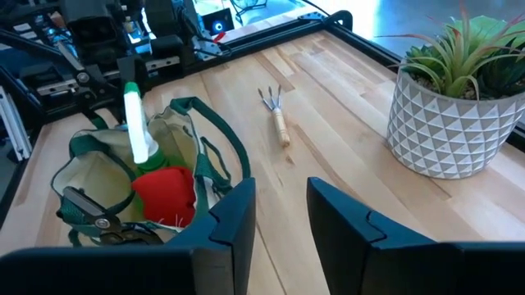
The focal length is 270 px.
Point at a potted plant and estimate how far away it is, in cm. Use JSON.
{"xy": [458, 103], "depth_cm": 26.0}
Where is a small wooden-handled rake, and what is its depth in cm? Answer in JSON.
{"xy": [274, 103], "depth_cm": 50.8}
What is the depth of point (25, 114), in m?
0.562
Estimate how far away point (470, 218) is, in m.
0.300
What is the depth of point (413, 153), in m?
0.334
